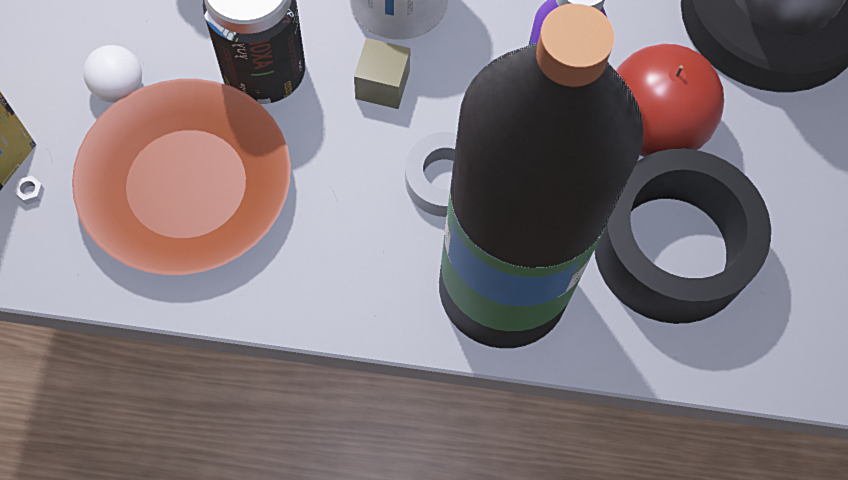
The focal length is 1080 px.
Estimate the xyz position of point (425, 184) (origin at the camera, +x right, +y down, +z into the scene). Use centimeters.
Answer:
(0.1, -3.8, 73.3)

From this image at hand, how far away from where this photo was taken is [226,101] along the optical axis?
75.6 cm

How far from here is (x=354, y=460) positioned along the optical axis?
129.3 centimetres

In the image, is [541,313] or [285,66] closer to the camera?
[541,313]

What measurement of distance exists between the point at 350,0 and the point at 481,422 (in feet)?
2.193

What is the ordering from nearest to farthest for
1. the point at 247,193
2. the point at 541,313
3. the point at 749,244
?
the point at 541,313 → the point at 749,244 → the point at 247,193

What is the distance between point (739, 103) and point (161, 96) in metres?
0.414

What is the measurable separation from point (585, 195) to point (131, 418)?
0.946 metres

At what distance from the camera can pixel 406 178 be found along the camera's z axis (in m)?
0.738

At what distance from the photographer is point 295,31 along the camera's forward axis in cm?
71.7

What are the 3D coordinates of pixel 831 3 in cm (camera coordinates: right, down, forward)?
(27.8, -16.1, 73.6)

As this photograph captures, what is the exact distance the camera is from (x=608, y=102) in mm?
470

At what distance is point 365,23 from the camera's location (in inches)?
31.04

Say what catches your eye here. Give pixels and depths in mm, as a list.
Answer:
- bottle (535, 179): 486 mm
- cube (382, 73): 749 mm

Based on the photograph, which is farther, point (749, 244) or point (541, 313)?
point (749, 244)

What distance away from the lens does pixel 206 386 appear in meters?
1.321

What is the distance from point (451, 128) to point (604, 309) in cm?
16.9

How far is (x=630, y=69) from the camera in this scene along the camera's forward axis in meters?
0.721
